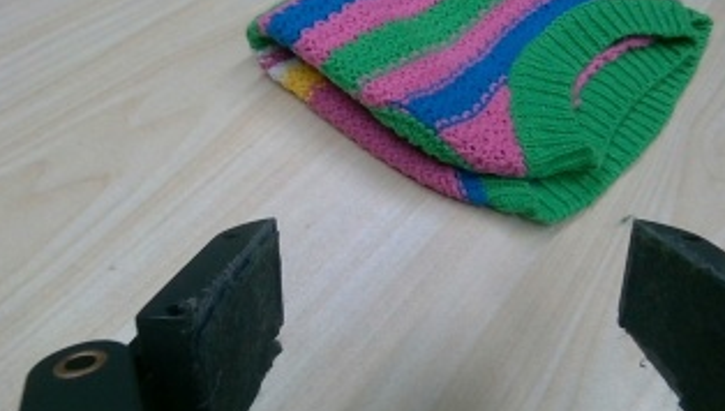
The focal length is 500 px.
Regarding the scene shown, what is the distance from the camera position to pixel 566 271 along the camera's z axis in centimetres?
15.4

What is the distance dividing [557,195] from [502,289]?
0.128 feet

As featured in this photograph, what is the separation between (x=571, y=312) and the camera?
146mm

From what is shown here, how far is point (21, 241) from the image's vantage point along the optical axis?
0.166 meters

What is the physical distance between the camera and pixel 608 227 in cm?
16.2

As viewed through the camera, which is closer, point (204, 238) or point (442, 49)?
point (204, 238)

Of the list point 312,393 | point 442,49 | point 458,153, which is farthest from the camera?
point 442,49

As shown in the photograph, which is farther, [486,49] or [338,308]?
[486,49]

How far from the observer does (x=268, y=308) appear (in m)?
0.094

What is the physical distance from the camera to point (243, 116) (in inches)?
7.60

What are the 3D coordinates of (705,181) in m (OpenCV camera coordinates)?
(0.125, -0.009, 0.172)

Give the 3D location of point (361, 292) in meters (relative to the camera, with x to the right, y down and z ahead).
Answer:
(0.000, 0.026, 0.153)

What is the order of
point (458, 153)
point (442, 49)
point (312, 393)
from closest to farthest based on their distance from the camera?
point (312, 393), point (458, 153), point (442, 49)

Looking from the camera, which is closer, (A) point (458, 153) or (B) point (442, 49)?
(A) point (458, 153)

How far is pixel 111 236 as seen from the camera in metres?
0.166

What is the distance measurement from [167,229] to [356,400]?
0.082 m

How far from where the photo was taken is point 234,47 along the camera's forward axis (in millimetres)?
215

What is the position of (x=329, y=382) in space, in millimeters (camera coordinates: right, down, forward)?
(-9, 49, 139)

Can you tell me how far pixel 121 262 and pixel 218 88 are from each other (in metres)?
0.077

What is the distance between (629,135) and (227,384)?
6.51 inches

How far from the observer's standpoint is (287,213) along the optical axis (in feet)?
0.554

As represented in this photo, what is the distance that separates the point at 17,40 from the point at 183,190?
4.34 inches

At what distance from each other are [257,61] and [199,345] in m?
0.163
